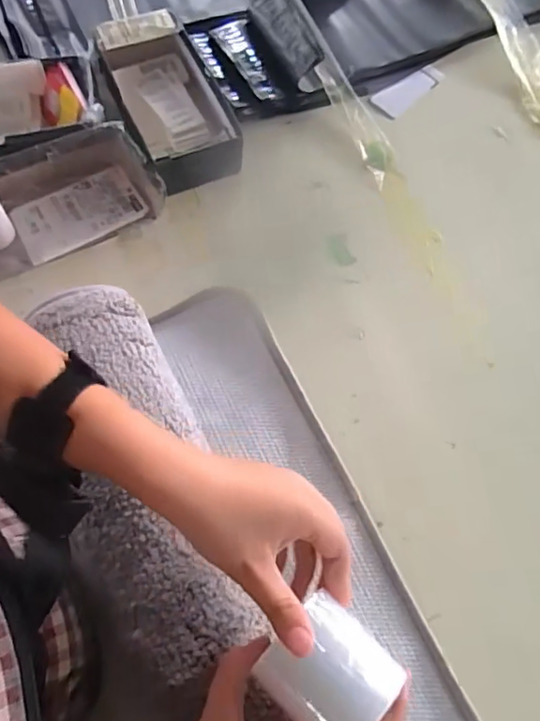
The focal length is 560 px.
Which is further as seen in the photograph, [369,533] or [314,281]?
[314,281]

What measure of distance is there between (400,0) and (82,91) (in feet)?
1.559

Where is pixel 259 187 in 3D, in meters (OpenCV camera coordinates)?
(-0.013, -0.202, 0.647)

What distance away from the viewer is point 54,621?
377 mm

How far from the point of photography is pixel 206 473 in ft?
1.027

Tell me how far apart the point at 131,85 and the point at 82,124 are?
10.4 cm

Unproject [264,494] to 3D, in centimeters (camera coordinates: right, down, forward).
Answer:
(-0.3, 7.6, 31.6)

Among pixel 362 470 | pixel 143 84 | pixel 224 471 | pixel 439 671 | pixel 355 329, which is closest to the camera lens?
pixel 224 471

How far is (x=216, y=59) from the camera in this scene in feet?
2.335

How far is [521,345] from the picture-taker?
0.591 meters

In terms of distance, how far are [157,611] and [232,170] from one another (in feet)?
1.516

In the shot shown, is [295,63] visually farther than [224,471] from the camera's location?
Yes

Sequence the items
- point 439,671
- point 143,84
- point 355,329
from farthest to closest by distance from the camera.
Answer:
point 143,84, point 355,329, point 439,671

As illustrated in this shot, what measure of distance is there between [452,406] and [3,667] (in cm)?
44.1

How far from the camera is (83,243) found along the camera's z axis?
0.605 metres

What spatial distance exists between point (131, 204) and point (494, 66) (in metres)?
0.509

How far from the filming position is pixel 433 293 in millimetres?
616

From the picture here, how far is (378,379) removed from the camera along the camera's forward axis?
1.885 feet

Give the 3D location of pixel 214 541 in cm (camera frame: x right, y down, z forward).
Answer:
(-3.1, 10.0, 30.8)

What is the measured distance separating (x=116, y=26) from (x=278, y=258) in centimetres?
34.0

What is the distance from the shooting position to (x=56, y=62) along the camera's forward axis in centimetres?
64.0

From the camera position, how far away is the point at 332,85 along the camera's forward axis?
704 mm

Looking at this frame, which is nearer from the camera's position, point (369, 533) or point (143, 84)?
point (369, 533)
